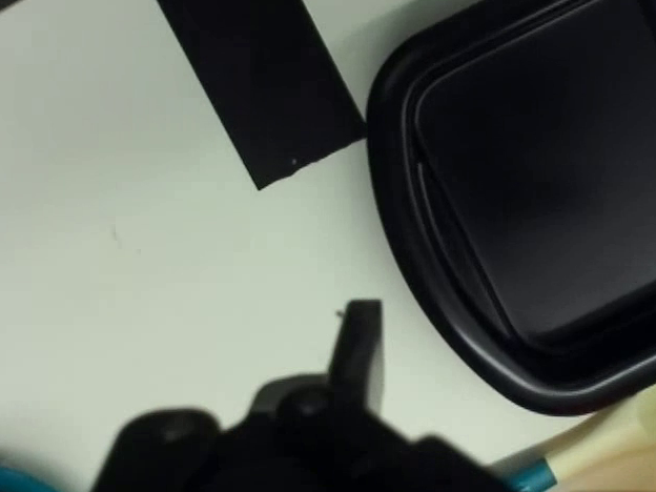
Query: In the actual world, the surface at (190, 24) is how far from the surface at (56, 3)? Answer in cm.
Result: Approx. 5 cm.
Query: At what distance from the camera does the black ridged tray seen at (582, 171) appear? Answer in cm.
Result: Approx. 29 cm.
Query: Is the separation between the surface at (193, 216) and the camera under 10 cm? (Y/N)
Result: N.
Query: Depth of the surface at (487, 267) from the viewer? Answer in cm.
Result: Approx. 30 cm.
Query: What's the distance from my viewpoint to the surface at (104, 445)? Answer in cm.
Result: Approx. 34 cm.
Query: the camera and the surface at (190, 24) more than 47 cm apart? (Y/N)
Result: N.
